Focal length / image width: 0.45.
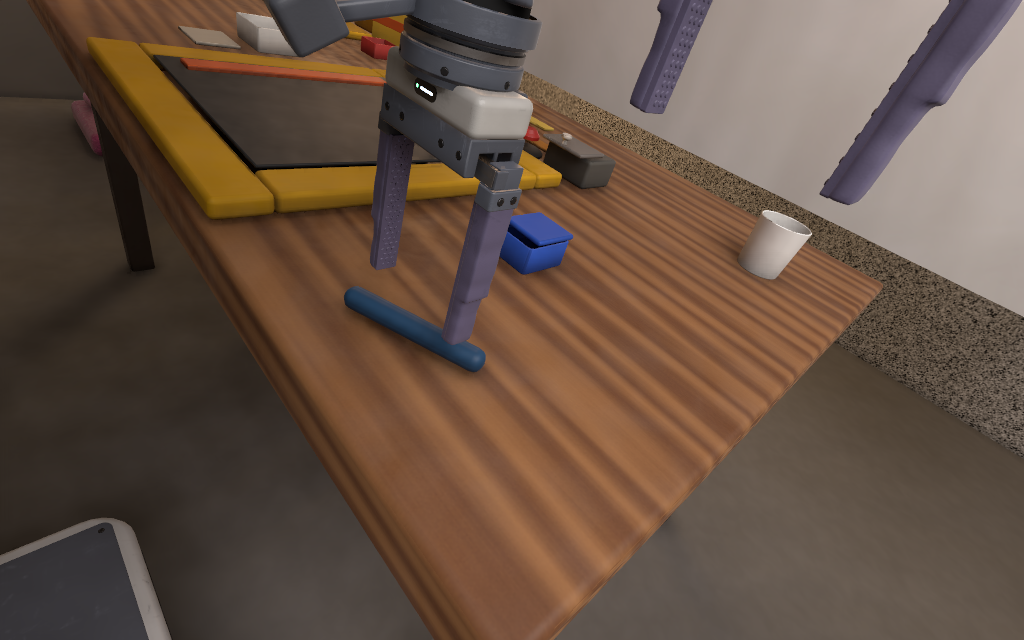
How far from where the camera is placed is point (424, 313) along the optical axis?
38.7cm

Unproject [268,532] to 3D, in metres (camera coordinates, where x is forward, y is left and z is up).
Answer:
(0.909, 0.462, -0.404)

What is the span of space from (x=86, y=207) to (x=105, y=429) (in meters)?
0.955

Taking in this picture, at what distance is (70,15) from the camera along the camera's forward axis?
0.728m

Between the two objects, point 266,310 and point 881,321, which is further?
point 881,321

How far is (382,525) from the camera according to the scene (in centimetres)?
26.7

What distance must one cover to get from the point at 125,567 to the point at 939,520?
1993 mm

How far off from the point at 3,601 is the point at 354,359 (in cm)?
62.1

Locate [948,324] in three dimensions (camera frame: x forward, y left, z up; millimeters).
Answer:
(1914, -1746, -18)

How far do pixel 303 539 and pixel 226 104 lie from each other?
2.505ft

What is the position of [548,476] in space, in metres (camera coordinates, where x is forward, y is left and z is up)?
(0.293, -0.022, -0.096)

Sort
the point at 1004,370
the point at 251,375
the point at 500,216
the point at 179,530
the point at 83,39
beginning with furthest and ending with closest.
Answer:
the point at 1004,370 > the point at 251,375 > the point at 179,530 > the point at 83,39 > the point at 500,216

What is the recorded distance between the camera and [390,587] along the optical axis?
89.0 centimetres

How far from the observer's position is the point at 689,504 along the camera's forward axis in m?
1.236

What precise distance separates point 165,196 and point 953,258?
51.24 inches

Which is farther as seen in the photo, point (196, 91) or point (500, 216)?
point (196, 91)

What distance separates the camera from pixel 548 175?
2.218 ft

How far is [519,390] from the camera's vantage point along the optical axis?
13.62 inches

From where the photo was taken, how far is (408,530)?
0.810 feet

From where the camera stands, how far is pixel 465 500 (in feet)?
0.870

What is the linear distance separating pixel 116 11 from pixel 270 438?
835 millimetres

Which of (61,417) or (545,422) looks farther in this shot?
(61,417)

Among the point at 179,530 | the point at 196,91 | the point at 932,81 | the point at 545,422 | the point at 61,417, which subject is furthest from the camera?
the point at 61,417
